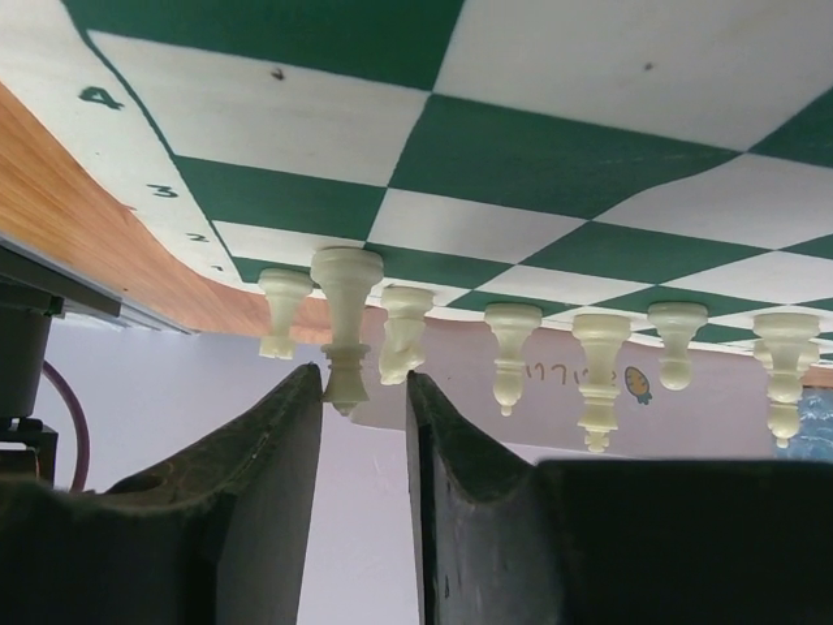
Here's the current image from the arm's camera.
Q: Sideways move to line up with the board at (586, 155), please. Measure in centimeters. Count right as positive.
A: 3.3
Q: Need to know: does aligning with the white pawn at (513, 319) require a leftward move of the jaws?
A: No.
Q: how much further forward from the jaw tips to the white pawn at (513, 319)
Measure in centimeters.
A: 3.6
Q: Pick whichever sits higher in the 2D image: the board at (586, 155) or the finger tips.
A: The board at (586, 155).
